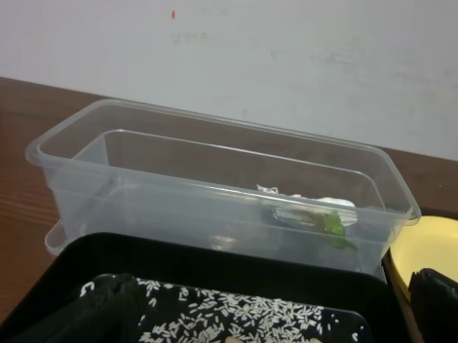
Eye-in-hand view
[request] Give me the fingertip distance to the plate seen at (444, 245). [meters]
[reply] 0.360
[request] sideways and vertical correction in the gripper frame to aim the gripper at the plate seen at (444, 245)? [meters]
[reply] right by 0.209; down by 0.172
